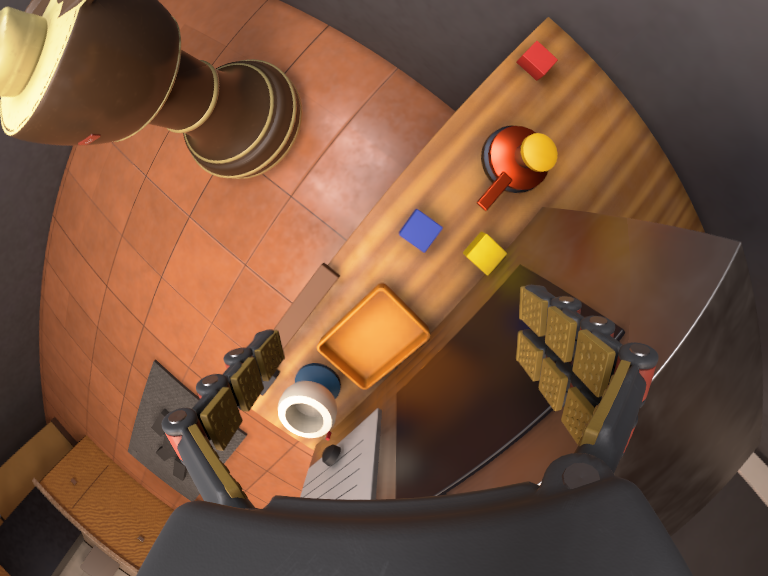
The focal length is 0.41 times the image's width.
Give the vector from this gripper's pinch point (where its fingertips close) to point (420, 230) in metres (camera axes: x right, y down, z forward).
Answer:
(0.046, -0.111, 0.290)

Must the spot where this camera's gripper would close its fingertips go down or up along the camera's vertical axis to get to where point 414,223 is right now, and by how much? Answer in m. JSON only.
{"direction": "up", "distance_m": 0.121}

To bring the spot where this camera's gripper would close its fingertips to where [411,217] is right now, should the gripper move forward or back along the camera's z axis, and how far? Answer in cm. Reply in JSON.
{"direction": "forward", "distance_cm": 28.5}

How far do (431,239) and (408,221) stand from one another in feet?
0.14

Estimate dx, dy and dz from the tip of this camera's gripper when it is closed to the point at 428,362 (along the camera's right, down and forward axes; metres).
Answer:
(0.057, 0.084, 0.285)

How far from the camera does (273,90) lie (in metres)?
0.99

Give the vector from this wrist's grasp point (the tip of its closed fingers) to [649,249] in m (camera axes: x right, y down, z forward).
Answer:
(0.227, -0.060, 0.040)

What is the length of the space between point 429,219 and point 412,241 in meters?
0.04

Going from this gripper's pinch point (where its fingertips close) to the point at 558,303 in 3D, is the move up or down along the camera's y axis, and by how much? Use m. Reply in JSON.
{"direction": "up", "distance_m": 0.019}

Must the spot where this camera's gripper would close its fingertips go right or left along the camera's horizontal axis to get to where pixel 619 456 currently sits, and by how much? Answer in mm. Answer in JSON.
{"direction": "right", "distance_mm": 46}

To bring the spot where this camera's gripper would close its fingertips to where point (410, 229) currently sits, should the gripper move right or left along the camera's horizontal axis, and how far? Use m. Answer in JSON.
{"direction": "right", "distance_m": 0.031}

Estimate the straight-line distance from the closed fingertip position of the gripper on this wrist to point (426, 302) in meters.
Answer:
0.36

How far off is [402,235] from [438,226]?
55 millimetres

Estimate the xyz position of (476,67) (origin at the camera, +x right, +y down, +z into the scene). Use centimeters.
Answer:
(26.8, -64.0, 72.7)

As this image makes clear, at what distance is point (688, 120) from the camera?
296 mm

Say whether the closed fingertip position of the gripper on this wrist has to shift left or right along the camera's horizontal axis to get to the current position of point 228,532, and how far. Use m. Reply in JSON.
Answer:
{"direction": "left", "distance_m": 0.034}

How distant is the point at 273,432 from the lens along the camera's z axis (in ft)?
5.54

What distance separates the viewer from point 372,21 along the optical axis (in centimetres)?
82.4

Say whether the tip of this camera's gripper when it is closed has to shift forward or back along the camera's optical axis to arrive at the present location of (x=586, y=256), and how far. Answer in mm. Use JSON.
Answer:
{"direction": "forward", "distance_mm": 123}

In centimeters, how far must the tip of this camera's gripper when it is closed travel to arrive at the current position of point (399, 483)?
22.5
